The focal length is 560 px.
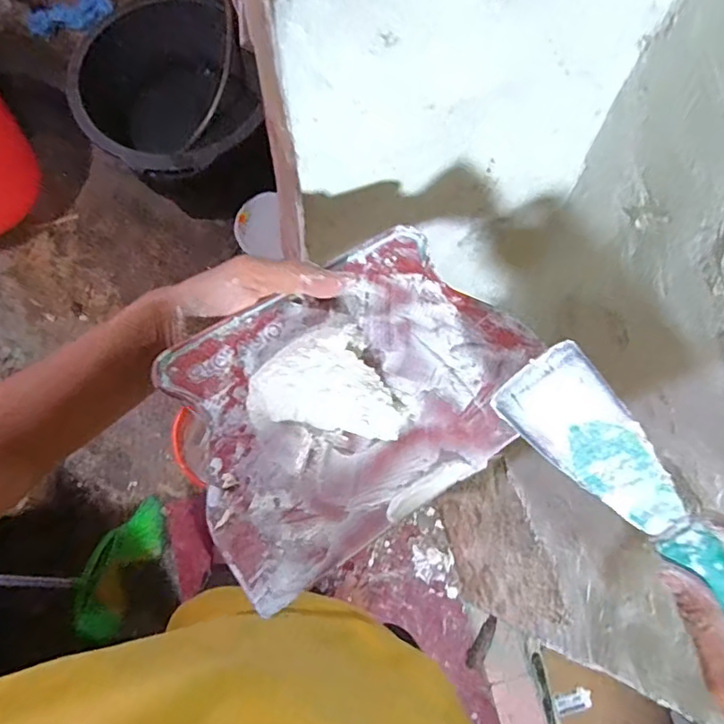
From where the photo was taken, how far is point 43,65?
194.4 centimetres

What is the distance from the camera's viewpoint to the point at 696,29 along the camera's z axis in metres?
0.319

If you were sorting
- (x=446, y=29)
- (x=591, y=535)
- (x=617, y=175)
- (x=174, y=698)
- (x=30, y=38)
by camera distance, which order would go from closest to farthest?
(x=174, y=698)
(x=446, y=29)
(x=617, y=175)
(x=591, y=535)
(x=30, y=38)

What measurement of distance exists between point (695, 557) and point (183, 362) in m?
0.273

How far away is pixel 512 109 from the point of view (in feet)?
1.246

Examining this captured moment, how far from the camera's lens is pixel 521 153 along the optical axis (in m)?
0.426

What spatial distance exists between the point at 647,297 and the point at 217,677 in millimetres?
380

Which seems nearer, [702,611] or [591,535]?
[702,611]

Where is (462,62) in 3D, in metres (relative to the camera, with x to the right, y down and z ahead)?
(0.053, -0.160, 0.317)

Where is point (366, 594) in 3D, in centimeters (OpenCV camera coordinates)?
(0.8, 57.0, 130.6)

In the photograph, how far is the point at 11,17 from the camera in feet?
5.789

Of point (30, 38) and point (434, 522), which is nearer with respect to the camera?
point (434, 522)

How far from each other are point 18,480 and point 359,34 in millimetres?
311

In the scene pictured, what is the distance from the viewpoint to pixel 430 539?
4.474ft

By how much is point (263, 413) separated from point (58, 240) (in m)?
1.618

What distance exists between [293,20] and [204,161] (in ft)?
4.637

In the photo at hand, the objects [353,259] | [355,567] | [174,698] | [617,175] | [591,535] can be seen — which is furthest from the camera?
[355,567]

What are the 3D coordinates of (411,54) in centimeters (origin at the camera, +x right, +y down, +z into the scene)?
(2.4, -15.5, 29.8)

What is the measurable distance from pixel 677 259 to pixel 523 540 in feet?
1.797

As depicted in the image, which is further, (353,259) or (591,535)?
(591,535)

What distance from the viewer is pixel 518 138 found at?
0.409 metres

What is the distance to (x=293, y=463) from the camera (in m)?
0.278

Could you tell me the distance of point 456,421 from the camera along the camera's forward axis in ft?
0.995
